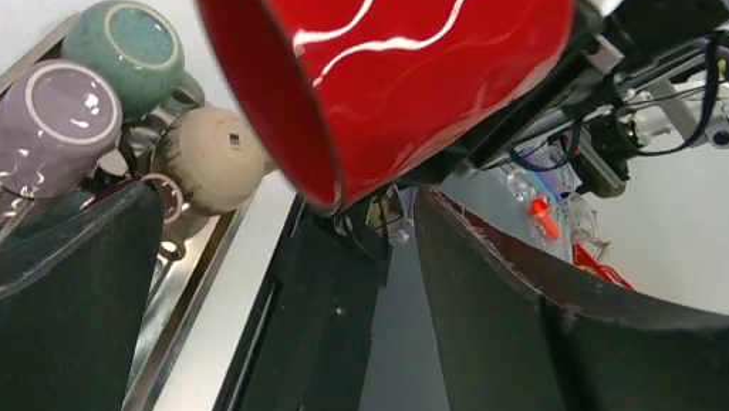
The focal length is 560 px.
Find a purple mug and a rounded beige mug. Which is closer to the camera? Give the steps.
Purple mug: at (51, 115), depth ≈ 40.6 cm
Rounded beige mug: at (215, 161), depth ≈ 49.0 cm
Compare the depths: 40.6 < 49.0
Closer to the camera: purple mug
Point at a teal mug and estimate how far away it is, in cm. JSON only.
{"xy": [130, 46], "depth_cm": 48.4}
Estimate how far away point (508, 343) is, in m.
0.079
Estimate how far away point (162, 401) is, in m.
0.453
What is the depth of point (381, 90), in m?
0.140
